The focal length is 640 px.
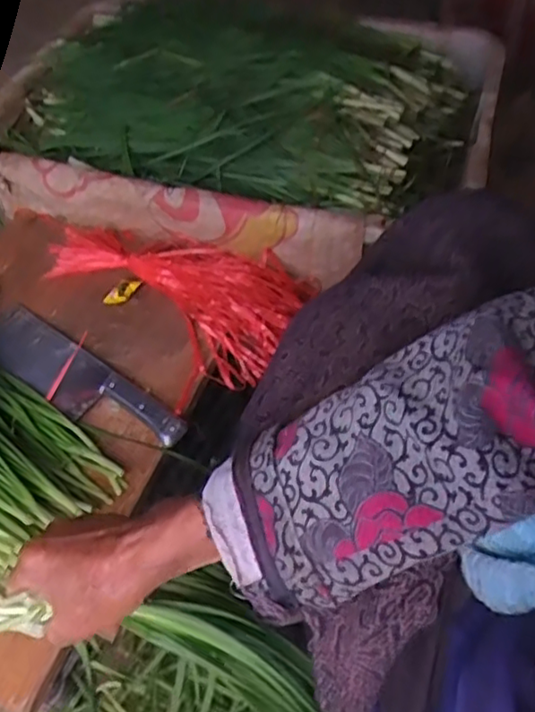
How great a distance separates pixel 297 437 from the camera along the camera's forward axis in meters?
0.377

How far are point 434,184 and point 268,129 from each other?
0.798 feet

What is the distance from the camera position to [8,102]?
937 millimetres

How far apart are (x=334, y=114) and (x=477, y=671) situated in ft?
2.148

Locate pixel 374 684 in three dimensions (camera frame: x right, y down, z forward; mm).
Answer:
(63, 195, 384)

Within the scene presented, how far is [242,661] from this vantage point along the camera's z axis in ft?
1.452

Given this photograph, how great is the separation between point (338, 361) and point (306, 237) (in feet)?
1.073

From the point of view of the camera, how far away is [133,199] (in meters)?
0.785

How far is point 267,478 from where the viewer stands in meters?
0.374

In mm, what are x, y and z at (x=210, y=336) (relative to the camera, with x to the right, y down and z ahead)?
(-65, -22, 726)

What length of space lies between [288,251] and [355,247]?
3.23 inches

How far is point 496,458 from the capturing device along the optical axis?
31.2 centimetres

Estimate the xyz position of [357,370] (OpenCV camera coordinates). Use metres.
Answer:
(0.062, 0.010, 0.445)

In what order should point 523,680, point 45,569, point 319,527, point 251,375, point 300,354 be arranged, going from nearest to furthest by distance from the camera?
point 523,680 < point 319,527 < point 45,569 < point 300,354 < point 251,375

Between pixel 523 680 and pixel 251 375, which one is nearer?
pixel 523 680

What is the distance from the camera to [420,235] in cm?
53.7

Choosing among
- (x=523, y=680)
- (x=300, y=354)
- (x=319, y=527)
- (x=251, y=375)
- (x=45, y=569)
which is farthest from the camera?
(x=251, y=375)

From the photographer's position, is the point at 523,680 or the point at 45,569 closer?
the point at 523,680

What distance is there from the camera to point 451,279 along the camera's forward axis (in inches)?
17.76

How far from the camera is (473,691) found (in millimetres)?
305

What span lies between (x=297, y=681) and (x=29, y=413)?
374mm

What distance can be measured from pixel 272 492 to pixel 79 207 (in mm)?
589

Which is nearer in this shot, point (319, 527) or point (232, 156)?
point (319, 527)
